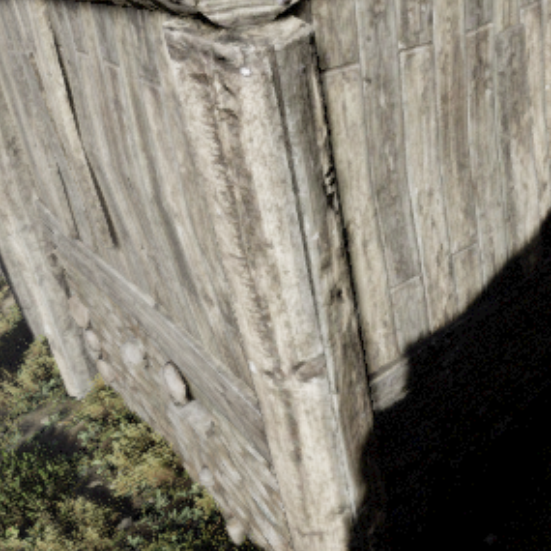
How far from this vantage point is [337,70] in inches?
107

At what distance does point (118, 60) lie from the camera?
3.13 m

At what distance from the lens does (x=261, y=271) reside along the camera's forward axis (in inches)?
104

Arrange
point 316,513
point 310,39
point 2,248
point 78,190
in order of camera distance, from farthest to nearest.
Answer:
point 2,248 > point 78,190 > point 316,513 > point 310,39

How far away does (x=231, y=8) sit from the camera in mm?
2270

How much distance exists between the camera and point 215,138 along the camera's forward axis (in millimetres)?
2393

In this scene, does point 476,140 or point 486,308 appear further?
point 486,308

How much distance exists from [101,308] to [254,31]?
4345 millimetres

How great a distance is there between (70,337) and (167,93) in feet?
17.3

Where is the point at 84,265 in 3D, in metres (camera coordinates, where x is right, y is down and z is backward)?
(-1.66, -0.13, -5.86)

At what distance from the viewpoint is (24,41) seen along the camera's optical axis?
15.0 ft

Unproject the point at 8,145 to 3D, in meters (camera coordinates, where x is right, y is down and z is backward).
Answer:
(-2.55, -1.31, -6.38)

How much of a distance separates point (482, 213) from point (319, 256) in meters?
1.46

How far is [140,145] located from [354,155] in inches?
44.3

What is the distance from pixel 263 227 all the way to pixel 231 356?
1.26 meters

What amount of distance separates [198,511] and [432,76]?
4.19 metres

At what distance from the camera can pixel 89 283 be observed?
20.3 ft

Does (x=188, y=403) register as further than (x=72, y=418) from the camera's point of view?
No

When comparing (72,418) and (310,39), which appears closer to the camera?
(310,39)

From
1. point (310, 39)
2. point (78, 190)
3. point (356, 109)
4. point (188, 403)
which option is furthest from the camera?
point (78, 190)

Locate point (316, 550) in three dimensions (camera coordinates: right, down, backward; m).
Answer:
(0.24, 1.39, -3.40)

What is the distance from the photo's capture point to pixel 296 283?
104 inches

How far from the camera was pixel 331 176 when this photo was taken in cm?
257
